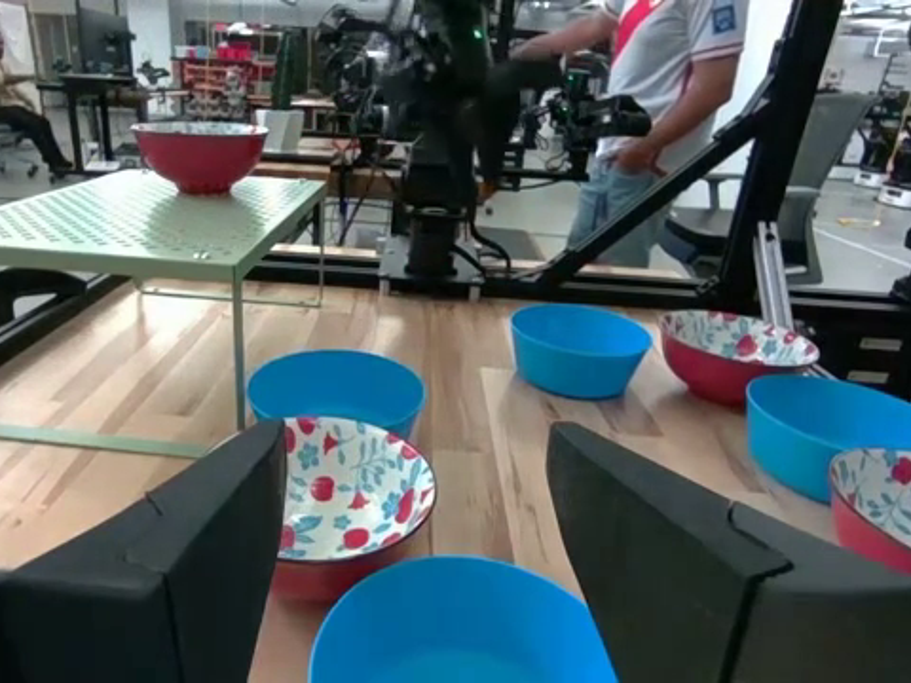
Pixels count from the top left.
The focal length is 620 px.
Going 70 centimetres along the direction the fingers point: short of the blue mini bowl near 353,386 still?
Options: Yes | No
No
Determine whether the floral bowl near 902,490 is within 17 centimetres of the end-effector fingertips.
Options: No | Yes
No
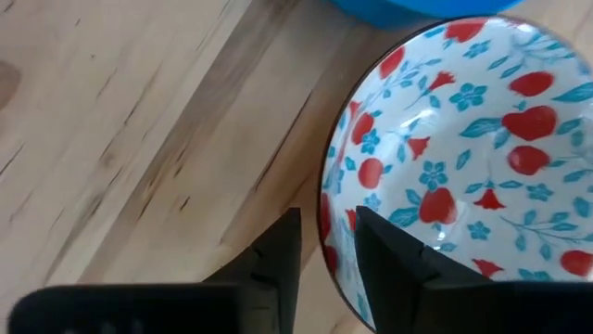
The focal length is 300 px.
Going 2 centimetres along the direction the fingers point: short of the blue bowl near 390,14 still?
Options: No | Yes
Yes
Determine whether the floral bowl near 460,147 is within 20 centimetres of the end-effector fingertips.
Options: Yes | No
Yes
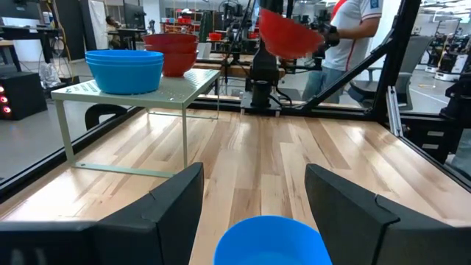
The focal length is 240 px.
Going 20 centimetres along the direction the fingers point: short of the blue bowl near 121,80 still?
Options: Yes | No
Yes
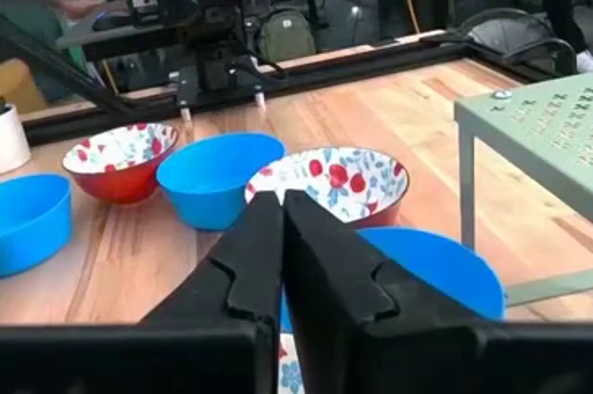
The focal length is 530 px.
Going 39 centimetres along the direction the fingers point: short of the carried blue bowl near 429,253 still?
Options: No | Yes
No
